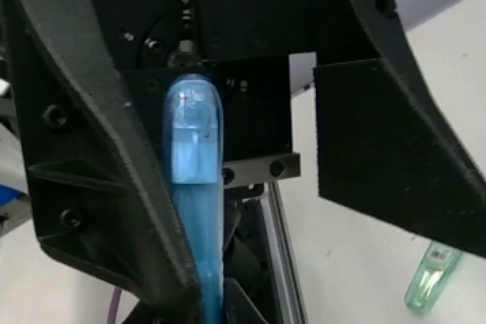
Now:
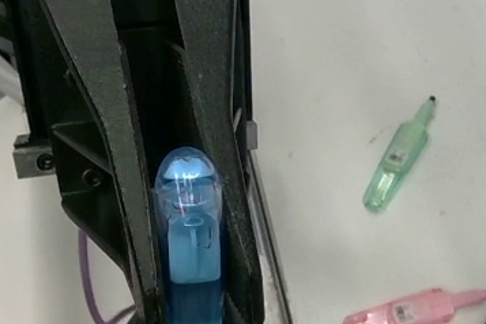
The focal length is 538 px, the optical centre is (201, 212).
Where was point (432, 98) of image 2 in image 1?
hidden
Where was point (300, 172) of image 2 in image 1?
[338, 270]
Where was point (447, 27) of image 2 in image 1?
out of view
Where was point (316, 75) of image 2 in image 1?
hidden
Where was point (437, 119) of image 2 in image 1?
hidden
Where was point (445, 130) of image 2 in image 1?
out of view
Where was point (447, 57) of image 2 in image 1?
out of view
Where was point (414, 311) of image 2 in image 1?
out of view
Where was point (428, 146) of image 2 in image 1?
hidden
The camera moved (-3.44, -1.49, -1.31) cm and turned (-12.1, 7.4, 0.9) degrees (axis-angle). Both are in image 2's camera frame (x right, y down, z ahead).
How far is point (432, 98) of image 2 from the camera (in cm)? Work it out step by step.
In image 1: hidden, so can't triangulate
Estimated depth ≈ 48.0 cm
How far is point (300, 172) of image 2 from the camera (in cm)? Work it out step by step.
In image 1: (338, 270)
Lens distortion: small
Corrected for the turn = (338, 270) rotated by (12.1, -7.4, -0.9) degrees = (266, 154)
Shift in x = 266 − 300 = -34 px
Pixels from centre = 266 − 201 = 65 px
Depth = (focal length × move right − pixels from centre × move ahead) ÷ shift = (538 × (-3.44) − 65 × (-1.31)) ÷ (-34) = (-1850.72 − (-85.15)) ÷ (-34) = -1765.57 ÷ (-34) = 51.9 cm
